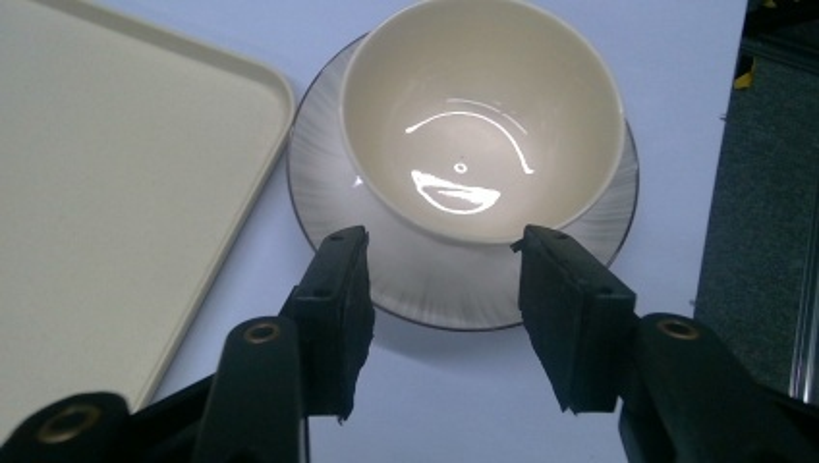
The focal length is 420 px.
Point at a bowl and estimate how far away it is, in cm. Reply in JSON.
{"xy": [481, 118], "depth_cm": 23.6}
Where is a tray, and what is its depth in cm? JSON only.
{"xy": [145, 118], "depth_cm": 24.8}
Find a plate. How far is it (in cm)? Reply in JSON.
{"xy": [441, 280], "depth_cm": 20.9}
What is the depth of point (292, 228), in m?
0.23
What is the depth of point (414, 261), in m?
0.22
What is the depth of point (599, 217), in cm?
21.8
